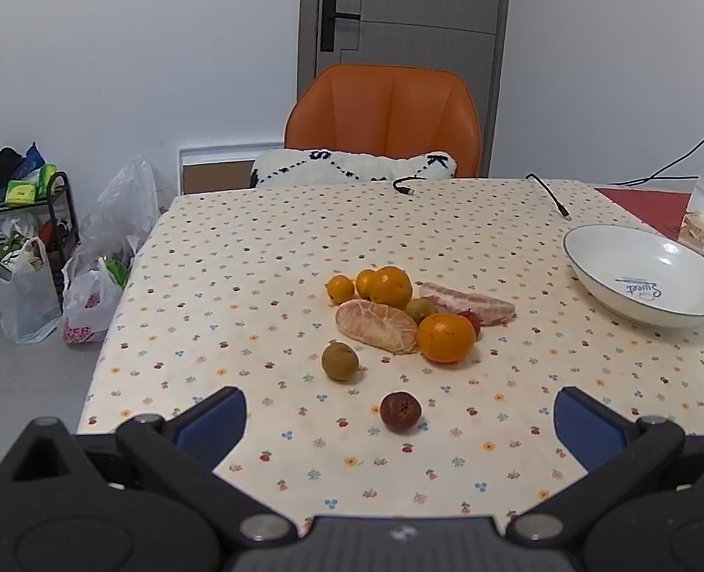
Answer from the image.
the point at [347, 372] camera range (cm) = 33.4
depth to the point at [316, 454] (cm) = 28.1
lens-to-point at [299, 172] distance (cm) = 104.2
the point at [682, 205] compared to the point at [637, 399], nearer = point at [637, 399]
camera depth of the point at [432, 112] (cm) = 108.8
